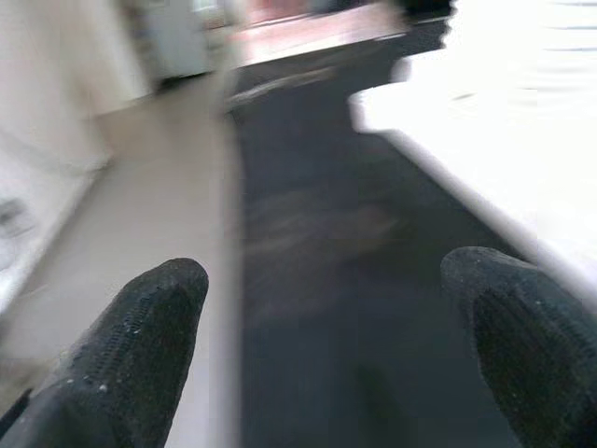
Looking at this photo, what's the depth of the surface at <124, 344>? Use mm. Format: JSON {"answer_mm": 64}
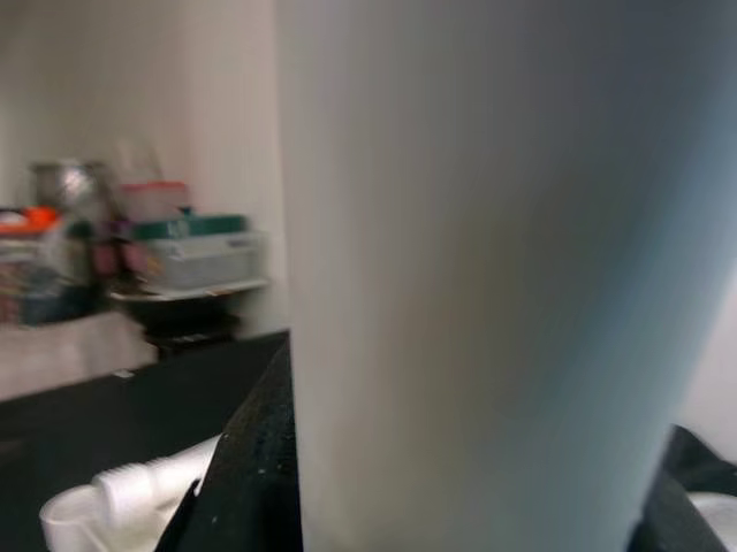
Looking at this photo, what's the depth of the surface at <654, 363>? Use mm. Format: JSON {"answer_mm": 64}
